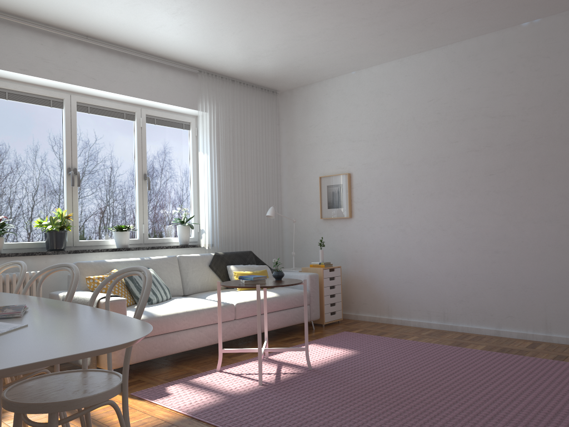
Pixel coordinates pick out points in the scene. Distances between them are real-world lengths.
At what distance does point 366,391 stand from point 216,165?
131 inches

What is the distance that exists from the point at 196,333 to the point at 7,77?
8.97ft

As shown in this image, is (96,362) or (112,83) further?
(112,83)

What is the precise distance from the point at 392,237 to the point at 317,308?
1.15 metres

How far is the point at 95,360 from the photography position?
137 inches

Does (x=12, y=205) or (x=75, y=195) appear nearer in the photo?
(x=12, y=205)

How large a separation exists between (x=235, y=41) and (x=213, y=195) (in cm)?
168

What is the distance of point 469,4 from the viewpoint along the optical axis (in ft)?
13.5

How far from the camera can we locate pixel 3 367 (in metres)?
1.03

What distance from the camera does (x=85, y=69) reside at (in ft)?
15.1

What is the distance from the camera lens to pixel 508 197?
464cm

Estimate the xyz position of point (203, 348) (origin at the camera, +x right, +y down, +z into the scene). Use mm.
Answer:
(-743, 1160, 4529)

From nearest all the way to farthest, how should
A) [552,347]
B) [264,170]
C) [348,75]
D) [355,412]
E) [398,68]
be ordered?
1. [355,412]
2. [552,347]
3. [398,68]
4. [348,75]
5. [264,170]

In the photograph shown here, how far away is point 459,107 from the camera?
4.94 m

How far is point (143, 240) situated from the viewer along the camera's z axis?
5.23 metres

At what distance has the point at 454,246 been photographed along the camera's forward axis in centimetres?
498

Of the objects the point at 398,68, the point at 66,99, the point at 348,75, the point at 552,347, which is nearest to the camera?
the point at 552,347

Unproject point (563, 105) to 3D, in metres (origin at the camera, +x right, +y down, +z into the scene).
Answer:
(2.45, -1.02, 4.32)

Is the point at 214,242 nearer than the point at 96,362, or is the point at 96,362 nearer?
the point at 96,362

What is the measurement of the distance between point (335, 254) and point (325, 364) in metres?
2.29

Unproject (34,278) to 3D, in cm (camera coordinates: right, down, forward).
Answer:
(-125, 28, 246)

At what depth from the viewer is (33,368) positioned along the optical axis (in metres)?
1.09

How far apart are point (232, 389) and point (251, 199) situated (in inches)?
121
